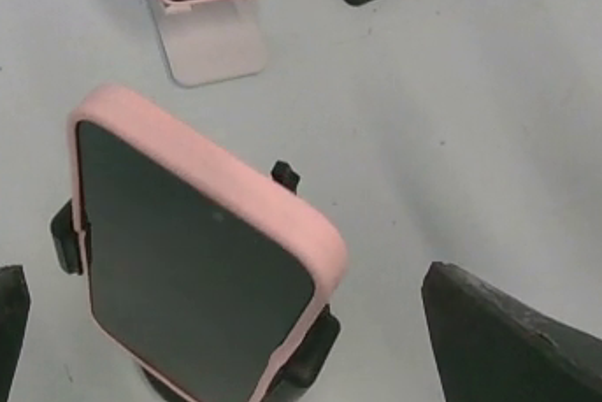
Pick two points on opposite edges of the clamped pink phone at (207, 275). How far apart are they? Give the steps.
Real span ≈ 7.5 cm
Edges: (72, 184), (302, 339)
Span in the image = √((302 − 72)² + (339 − 184)²) = 277 px
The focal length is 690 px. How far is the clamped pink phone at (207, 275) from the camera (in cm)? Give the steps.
Distance from the camera = focal length × real span / span in the image = 690 × 7.5 / 277 = 18.7 cm
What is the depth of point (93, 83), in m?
0.452
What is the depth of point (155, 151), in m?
0.154
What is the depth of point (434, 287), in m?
0.143
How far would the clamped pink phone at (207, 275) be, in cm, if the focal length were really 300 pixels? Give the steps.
Distance from the camera = focal length × real span / span in the image = 300 × 7.5 / 277 = 8.1 cm
